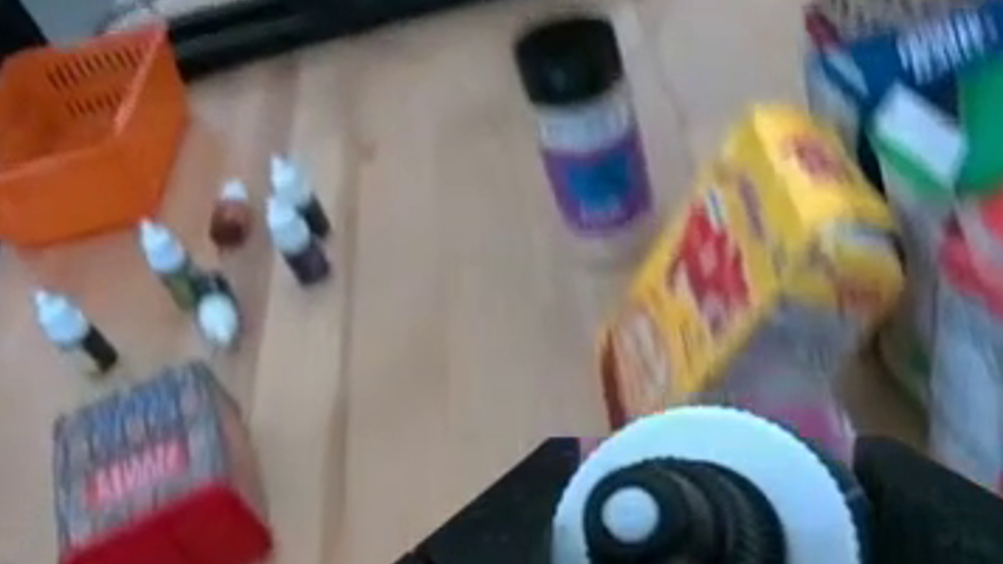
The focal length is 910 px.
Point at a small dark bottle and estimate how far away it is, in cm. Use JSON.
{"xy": [302, 255], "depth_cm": 46.4}
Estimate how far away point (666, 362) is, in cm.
31.9
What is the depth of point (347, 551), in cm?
35.9
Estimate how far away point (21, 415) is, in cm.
44.7
